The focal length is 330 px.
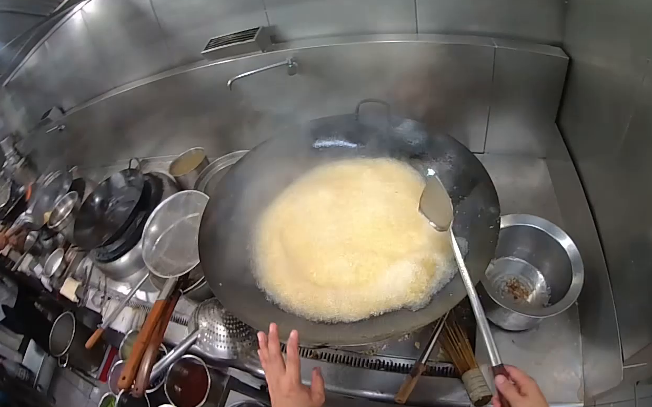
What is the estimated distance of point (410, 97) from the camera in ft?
2.790

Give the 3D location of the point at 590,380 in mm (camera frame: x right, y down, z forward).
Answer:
(637, 419, 500)

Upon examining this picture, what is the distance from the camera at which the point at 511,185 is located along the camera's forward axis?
40.81 inches

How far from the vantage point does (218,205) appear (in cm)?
77.5

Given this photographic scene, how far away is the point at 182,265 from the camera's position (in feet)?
2.846

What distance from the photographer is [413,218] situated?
0.809 metres

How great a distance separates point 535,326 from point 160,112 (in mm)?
1885

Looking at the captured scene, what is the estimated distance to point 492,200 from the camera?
67.1 centimetres

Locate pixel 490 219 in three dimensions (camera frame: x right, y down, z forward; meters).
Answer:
(0.359, 0.031, 0.648)

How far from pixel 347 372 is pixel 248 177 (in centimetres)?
53.8

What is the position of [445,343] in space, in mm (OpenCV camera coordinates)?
(298, 350, 722)

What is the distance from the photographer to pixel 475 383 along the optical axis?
583mm

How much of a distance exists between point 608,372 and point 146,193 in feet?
5.427

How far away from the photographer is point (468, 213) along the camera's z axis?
2.415 ft

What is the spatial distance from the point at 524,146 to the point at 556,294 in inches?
24.09

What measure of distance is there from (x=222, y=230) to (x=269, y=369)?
36.3 centimetres

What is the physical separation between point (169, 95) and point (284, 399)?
1.526m

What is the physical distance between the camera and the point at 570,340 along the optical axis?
616 millimetres
